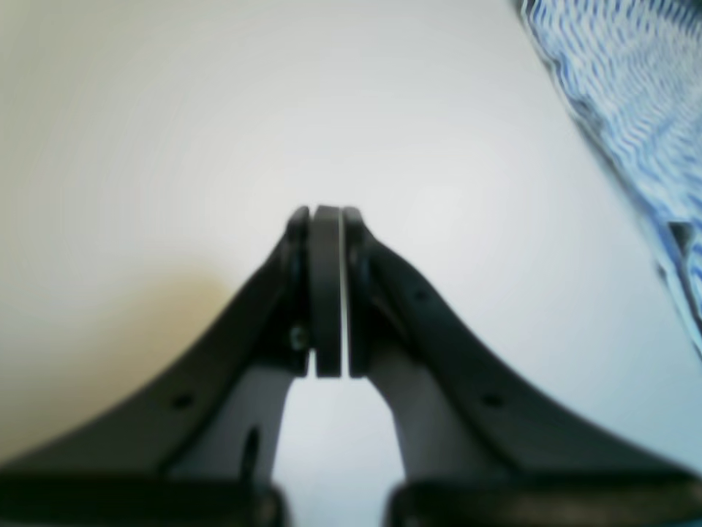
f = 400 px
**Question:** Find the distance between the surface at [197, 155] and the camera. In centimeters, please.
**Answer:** around 20.4 centimeters

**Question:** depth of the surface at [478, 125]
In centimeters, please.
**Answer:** around 32.7 centimeters

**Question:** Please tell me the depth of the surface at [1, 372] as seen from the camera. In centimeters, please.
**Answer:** around 13.5 centimeters

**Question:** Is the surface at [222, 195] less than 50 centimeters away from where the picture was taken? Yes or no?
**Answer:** yes

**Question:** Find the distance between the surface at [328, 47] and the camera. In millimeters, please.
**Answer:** around 284 millimeters

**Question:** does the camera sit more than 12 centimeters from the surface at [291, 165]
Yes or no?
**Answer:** yes

